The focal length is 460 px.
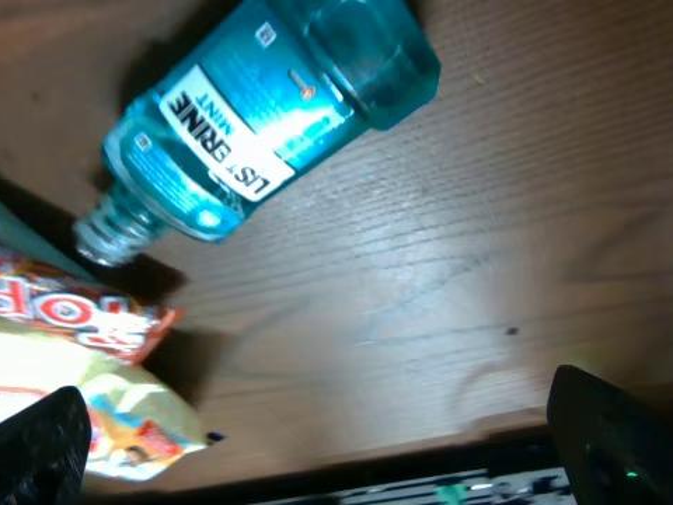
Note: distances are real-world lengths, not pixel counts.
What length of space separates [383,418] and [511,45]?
0.282m

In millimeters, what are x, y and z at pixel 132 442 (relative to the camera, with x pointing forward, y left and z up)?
(280, 130, -121)

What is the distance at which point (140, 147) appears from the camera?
0.179 m

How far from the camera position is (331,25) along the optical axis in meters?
0.156

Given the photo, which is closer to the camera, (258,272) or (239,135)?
(239,135)

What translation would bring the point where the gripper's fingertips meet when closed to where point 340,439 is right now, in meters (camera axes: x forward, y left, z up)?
(0.290, -0.009, -0.124)

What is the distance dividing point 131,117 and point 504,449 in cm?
36.9

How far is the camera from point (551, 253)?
0.271 m

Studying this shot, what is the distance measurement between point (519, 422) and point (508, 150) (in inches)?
9.74

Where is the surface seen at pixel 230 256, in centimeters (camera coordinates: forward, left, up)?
(26.1, 6.2, -0.2)

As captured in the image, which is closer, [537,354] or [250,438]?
[537,354]

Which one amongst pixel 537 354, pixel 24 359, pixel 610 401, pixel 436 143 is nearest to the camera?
pixel 610 401

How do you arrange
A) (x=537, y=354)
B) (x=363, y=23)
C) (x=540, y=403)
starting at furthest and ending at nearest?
(x=540, y=403) > (x=537, y=354) > (x=363, y=23)

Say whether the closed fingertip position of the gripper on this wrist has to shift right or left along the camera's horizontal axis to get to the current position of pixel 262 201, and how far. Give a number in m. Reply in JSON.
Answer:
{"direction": "left", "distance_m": 0.027}

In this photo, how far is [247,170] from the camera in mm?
188

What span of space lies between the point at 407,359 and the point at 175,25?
0.820 ft

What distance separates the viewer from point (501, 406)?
36.3cm

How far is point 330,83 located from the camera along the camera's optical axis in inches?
6.64

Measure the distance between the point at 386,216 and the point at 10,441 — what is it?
0.205 m

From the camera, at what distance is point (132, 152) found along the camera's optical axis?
180 millimetres

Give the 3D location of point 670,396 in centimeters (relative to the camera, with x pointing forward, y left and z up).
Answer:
(36.0, -25.3, -10.9)

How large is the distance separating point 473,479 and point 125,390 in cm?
29.0

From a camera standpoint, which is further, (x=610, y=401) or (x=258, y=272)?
(x=258, y=272)

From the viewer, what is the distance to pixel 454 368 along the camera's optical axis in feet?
1.091

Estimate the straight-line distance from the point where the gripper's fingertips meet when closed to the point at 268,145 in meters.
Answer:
0.118

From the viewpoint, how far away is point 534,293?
0.952 feet

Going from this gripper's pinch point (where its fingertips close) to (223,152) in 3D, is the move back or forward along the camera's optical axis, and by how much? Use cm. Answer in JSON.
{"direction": "forward", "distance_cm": 8.7}
